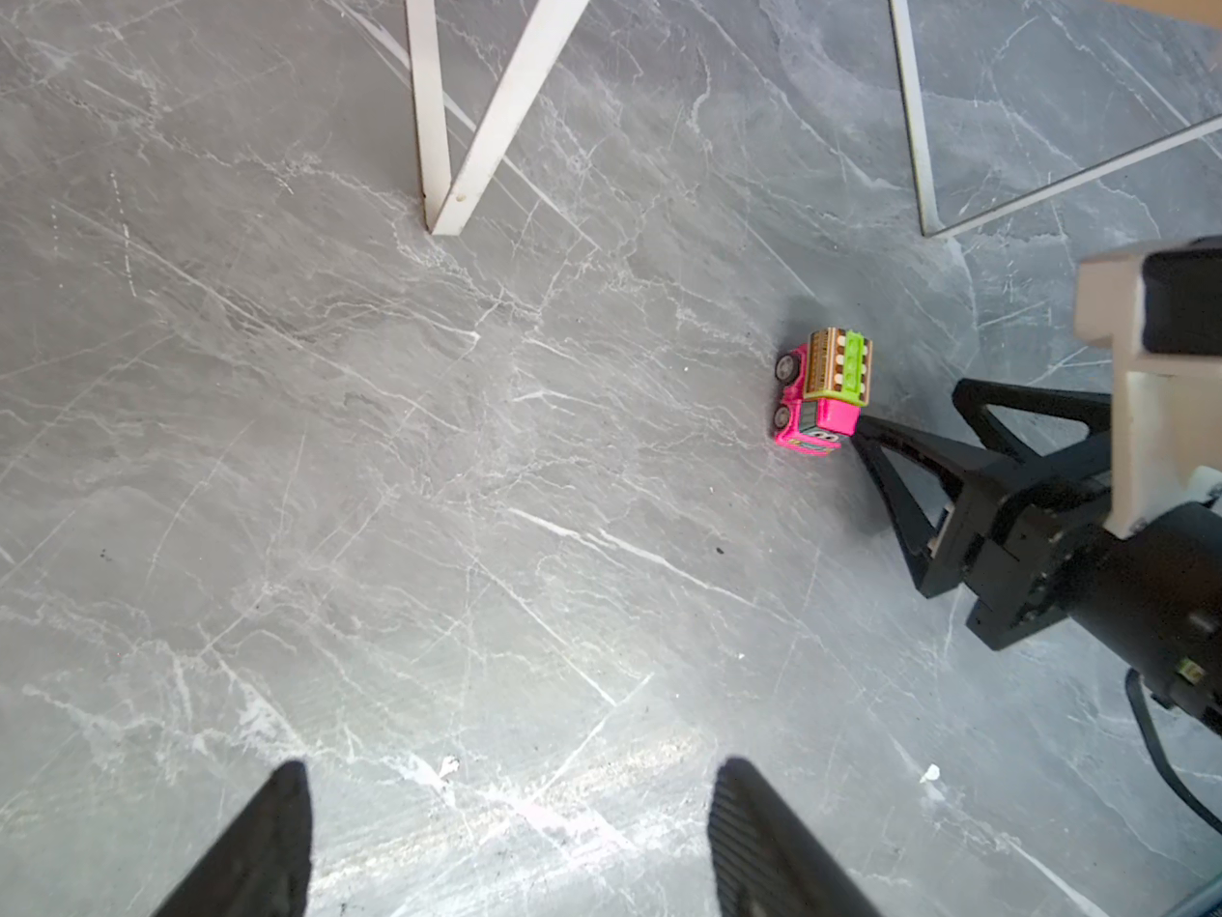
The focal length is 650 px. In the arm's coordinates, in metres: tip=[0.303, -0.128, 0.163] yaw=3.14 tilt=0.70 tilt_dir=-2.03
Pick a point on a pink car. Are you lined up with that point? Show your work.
Pink car: pixel (813, 424)
Spot straight below the gripper: (365, 642)
Offset right in the image ≈ 0.189 m
Offset up in the image ≈ 0.079 m
Image right, in the arm's axes = (cos(yaw), sin(yaw)) = (cos(3.14), sin(3.14)) = (-1.000, 0.002)
Image up, in the arm's axes = (-sin(yaw), cos(yaw)) = (-0.002, -1.000)
Move = offset right × image right + offset up × image up = 0.189 × (-1.000, 0.002) + 0.079 × (-0.002, -1.000) = (-0.189, -0.079) m
Goal = tip + move = (0.303, -0.128) + (-0.189, -0.079) = (0.114, -0.207) m
Distance to move = √((-0.189)² + (-0.079)²) = 0.205 m
Lined up (within 0.02 m)? 0.205 ≥ 0.02, so no
